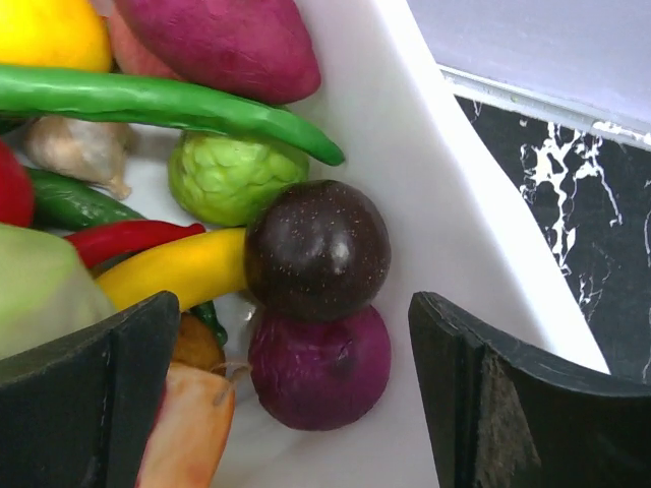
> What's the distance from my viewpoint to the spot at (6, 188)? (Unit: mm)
Approx. 162 mm.
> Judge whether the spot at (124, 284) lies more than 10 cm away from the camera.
Yes.
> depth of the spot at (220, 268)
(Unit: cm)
Approx. 20.8 cm.
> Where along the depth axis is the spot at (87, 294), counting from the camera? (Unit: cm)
Approx. 12.9 cm.
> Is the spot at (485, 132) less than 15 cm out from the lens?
No.
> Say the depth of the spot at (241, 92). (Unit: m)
Approx. 0.178 m.
